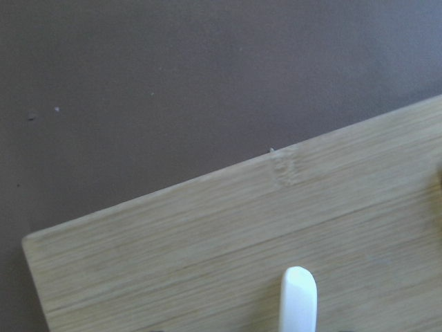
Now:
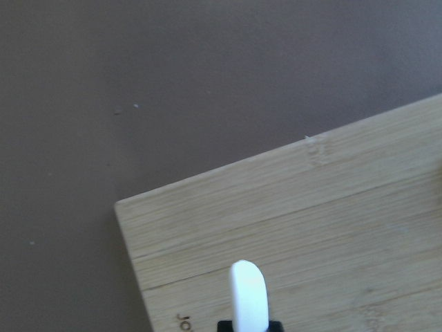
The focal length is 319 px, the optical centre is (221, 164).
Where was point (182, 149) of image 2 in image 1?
[117, 165]
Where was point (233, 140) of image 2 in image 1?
[182, 154]
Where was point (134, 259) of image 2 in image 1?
[48, 312]
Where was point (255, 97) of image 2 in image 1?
[208, 100]
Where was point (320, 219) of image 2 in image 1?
[290, 252]
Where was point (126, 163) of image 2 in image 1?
[42, 183]
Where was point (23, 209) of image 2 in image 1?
out of view
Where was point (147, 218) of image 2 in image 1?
[67, 257]
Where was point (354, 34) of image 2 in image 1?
[324, 28]
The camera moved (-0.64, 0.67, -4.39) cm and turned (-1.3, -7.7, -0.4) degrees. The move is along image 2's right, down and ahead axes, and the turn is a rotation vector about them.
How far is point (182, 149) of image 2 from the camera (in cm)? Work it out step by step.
Match in image 1: (117, 165)
Lens distortion: small
Corrected for the turn = (117, 165) rotated by (1.3, 7.7, 0.4) degrees = (163, 157)
Disparity in x = 163 − 182 = -19 px
Pixels from centre = 163 − 221 = -58 px
Depth = (focal length × move right − pixels from centre × move ahead) ÷ disparity = (319 × (-0.64) − (-58) × (-4.39)) ÷ (-19) = (-204.16 − 254.62) ÷ (-19) = -458.78 ÷ (-19) = 24.1 cm
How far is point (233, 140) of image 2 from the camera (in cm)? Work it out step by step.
Match in image 1: (182, 154)
Lens distortion: small
Corrected for the turn = (182, 154) rotated by (1.3, 7.7, 0.4) degrees = (225, 147)
Disparity in x = 225 − 233 = -8 px, too small to triangulate
Depth ≈ 22.7 cm
